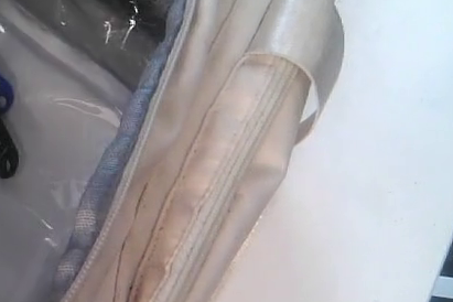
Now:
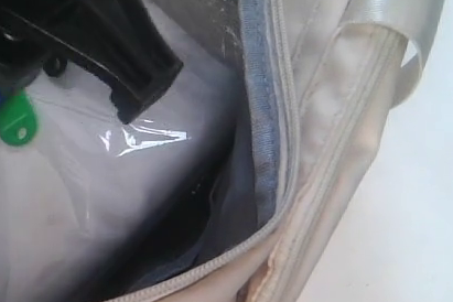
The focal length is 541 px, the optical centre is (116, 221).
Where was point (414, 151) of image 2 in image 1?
[346, 183]
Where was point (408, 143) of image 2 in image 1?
[339, 176]
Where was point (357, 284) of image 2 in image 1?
out of view
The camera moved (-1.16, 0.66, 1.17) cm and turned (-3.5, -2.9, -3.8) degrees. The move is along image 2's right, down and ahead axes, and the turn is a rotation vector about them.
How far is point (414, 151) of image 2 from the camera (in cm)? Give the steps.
In image 1: (346, 183)
Lens distortion: small
Without the rotation = (346, 183) rotated by (3.5, 2.9, 3.8) degrees = (384, 165)
Disparity in x = 384 − 414 = -30 px
Pixels from centre = 384 − 116 = 268 px
Depth = (focal length × move right − pixels from centre × move ahead) ÷ disparity = (541 × (-1.16) − 268 × 1.17) ÷ (-30) = (-627.56 − 313.56) ÷ (-30) = -941.12 ÷ (-30) = 31.4 cm
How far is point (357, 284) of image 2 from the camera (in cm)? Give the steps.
In image 1: out of view, so can't triangulate
Depth by eye ≈ 30.6 cm
